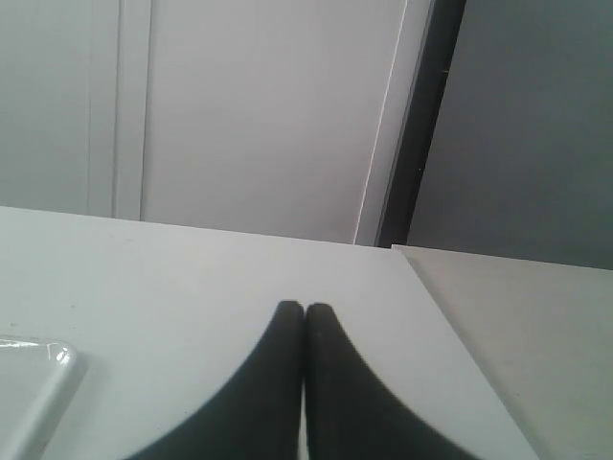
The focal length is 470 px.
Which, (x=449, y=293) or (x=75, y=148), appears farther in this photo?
(x=75, y=148)

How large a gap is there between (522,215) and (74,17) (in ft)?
3.48

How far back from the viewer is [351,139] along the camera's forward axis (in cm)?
115.9

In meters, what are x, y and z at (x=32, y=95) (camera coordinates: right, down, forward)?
(-0.574, -0.238, 1.002)

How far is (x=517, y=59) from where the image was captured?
39.78 inches

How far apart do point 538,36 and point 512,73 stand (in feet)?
0.27

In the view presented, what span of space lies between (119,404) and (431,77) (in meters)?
0.93

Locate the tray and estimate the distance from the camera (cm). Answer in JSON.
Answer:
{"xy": [29, 384], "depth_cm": 40.5}

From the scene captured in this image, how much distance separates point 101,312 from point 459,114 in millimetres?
858

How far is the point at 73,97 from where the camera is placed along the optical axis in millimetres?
1015

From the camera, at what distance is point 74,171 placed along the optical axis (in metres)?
1.07

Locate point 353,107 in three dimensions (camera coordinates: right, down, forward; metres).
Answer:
(0.117, -0.242, 1.133)

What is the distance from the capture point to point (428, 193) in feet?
3.76

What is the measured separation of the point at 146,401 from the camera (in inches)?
15.98

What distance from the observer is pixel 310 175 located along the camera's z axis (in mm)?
1174

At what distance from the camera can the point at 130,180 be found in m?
1.10

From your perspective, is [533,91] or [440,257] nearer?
[440,257]

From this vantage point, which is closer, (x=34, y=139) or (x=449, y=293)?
(x=449, y=293)
